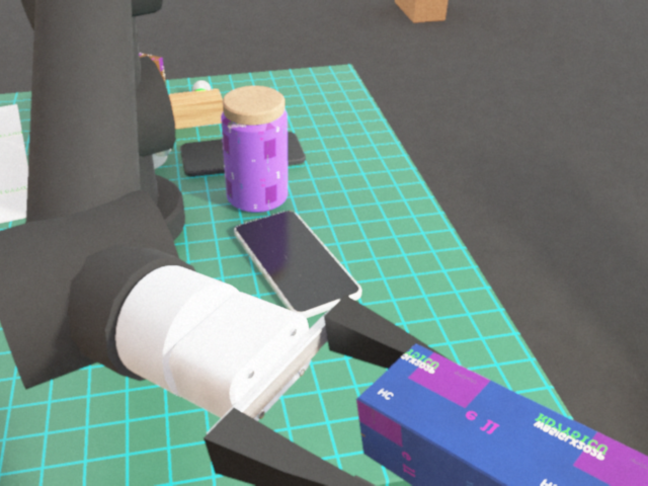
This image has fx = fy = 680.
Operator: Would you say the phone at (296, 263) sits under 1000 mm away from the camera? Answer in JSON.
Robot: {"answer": true}
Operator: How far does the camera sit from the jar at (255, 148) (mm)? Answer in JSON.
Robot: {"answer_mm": 729}
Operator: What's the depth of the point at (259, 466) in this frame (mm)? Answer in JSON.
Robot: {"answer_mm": 290}
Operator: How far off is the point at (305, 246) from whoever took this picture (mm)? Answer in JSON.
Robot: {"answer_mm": 730}
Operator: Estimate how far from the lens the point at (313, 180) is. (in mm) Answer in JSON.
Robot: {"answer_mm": 845}
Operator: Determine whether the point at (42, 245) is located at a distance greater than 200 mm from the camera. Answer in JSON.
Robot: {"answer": true}
